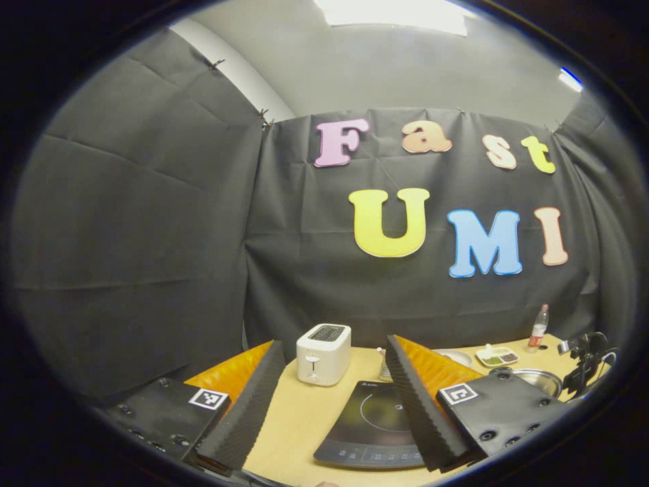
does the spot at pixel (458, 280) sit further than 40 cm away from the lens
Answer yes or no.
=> Yes.
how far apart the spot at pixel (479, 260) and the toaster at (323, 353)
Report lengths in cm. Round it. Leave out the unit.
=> 77
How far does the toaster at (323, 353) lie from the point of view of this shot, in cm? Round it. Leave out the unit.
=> 53
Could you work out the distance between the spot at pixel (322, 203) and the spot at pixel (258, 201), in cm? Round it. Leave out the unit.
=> 34
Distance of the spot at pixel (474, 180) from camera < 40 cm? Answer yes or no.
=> No.
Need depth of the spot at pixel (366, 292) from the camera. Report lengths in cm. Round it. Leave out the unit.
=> 90
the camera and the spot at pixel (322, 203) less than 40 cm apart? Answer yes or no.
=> No.
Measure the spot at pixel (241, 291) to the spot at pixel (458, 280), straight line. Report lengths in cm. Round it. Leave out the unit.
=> 98
